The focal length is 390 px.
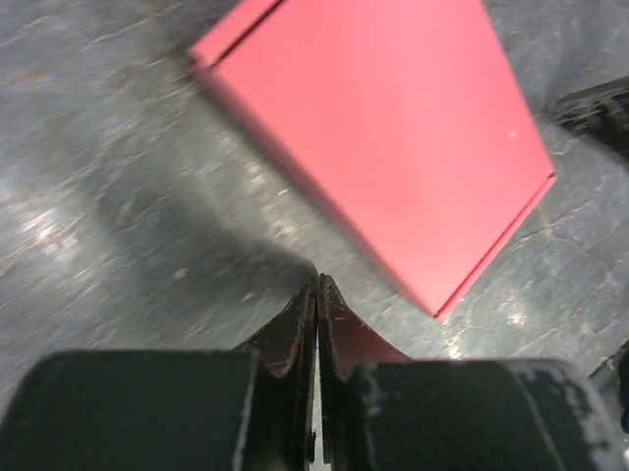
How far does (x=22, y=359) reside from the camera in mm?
115

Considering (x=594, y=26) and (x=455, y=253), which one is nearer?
(x=455, y=253)

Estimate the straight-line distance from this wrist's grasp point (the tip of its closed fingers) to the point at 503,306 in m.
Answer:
0.121

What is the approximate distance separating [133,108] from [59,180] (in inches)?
1.14

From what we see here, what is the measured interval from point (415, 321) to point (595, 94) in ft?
0.408

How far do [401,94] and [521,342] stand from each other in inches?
7.03

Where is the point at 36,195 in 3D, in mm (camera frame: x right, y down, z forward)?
(-79, -11, 107)

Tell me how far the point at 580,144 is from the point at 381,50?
0.153 m

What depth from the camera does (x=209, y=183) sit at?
0.126m

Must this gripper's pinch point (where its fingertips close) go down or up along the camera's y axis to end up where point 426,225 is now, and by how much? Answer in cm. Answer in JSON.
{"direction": "up", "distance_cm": 2.3}

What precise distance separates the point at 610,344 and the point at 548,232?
5.22 inches

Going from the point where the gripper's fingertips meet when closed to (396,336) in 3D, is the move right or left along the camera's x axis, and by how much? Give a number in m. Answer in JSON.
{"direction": "right", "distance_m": 0.038}

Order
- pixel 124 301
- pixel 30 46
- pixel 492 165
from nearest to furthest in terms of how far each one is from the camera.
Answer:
pixel 30 46
pixel 124 301
pixel 492 165

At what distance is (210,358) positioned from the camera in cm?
3.4

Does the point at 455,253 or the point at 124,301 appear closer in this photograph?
the point at 124,301

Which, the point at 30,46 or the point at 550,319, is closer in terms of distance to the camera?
the point at 30,46

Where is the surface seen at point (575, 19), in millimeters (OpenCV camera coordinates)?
(120, -103, 180)

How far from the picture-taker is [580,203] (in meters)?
0.217

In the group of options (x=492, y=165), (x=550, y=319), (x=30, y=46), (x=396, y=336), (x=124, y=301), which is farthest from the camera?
(x=550, y=319)

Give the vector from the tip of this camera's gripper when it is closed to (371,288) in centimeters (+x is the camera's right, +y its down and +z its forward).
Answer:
(2.4, 0.3, 1.7)

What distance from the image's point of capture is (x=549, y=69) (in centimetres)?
18.1

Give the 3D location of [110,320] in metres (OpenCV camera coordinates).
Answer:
(-0.068, 0.027, 0.123)

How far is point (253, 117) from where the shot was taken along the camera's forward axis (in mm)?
104

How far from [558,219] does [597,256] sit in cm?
5.3

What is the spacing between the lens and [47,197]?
0.354 feet

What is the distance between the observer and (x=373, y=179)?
0.123 m

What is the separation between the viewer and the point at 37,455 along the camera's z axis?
0.029 m
